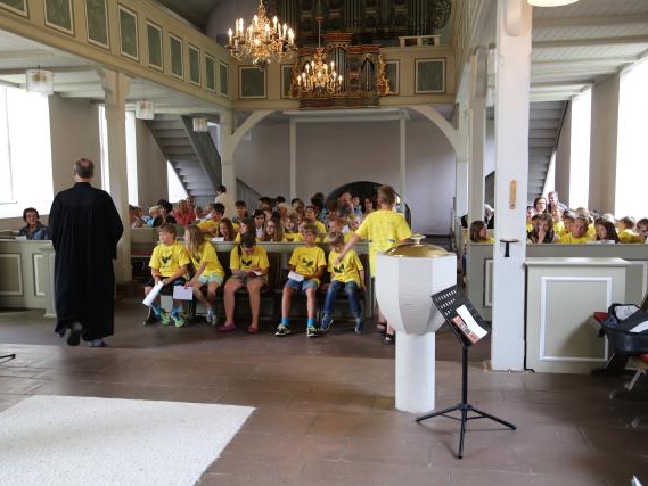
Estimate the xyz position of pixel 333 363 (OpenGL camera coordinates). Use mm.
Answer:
(78, -1039, -5318)

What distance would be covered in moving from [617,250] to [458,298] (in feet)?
12.3

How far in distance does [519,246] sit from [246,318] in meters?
3.73

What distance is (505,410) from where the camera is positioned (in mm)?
4179

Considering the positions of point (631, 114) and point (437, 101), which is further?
point (437, 101)

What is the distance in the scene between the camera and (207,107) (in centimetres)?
1314

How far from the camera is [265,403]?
14.2 ft

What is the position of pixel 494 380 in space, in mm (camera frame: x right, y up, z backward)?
(1323, -1068, -4801)

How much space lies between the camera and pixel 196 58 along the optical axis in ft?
39.7

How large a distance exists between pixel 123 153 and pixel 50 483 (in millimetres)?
6926

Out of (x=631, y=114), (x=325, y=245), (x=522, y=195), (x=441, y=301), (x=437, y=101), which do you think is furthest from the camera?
(x=437, y=101)

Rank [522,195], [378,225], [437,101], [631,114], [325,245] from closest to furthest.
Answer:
[522,195] → [378,225] → [325,245] → [631,114] → [437,101]

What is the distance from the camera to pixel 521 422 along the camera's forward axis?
396cm

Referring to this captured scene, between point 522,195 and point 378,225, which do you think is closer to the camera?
point 522,195

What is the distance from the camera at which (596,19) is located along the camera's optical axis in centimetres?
748

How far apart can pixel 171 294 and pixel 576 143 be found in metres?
12.0

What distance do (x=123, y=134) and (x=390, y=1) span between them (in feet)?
30.8

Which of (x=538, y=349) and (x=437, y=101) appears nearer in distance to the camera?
(x=538, y=349)

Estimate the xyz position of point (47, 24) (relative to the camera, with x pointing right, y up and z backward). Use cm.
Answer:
(-326, 257, -723)

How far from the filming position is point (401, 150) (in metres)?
15.2

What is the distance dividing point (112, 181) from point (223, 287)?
10.5ft

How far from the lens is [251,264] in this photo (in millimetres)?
7205

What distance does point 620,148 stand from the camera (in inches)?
447
